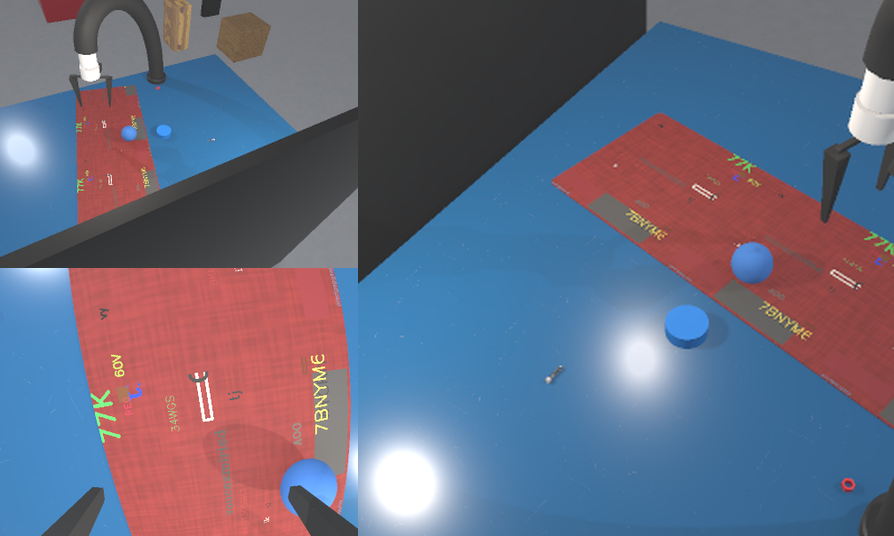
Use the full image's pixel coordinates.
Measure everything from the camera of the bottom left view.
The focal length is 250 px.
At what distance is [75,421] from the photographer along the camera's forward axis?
22.9cm

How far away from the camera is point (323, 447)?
0.736ft

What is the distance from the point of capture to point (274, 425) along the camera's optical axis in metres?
0.221

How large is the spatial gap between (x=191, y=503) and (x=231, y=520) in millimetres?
50

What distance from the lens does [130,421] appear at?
22.5 centimetres

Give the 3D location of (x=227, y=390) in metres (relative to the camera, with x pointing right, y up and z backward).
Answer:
(0.043, 0.010, -0.217)

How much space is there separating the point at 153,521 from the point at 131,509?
27mm

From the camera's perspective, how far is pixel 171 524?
24.7 centimetres

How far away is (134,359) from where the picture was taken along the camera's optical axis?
214 mm

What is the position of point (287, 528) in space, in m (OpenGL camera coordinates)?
(0.129, -0.147, -0.245)

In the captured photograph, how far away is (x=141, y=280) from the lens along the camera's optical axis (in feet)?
0.655

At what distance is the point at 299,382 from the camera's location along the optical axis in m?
0.213
